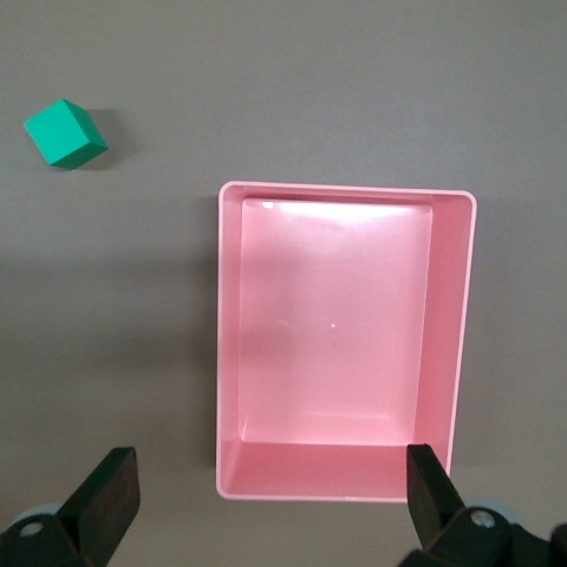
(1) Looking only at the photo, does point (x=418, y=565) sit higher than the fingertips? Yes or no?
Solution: No.
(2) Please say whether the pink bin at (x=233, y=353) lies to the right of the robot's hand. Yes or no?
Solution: No.
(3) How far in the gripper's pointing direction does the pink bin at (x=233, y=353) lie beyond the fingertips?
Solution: 34 centimetres.
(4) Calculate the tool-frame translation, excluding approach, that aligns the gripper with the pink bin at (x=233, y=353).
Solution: Left: 6 centimetres / down: 6 centimetres.
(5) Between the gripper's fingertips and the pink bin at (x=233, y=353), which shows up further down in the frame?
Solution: The gripper's fingertips.
